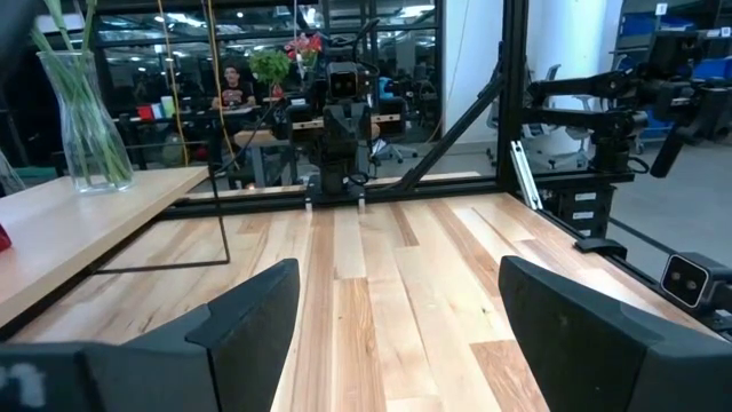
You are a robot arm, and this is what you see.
What side-to-side motion aligns the claw with the vase located at (97, 160)?
=> Left: 0.305 m.
What's the along-axis gap between the gripper tips and the vase located at (97, 160)?
=> Approx. 0.294 m.
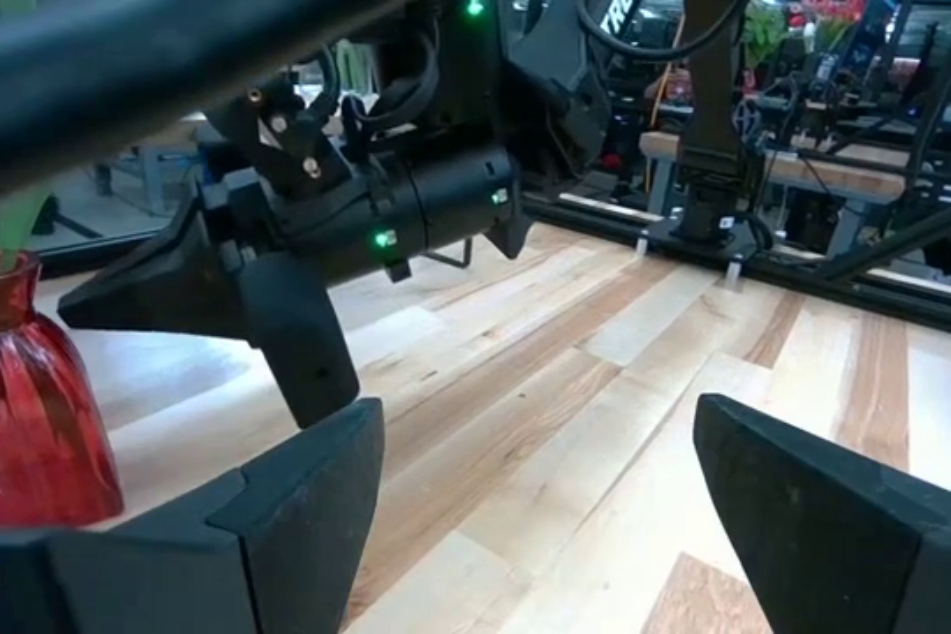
What side-to-side motion aligns the claw with the red vase located at (18, 430)?
=> Left: 0.198 m.
What's the along-axis gap between the gripper tips and the red vase located at (18, 430)?
=> Approx. 0.097 m.
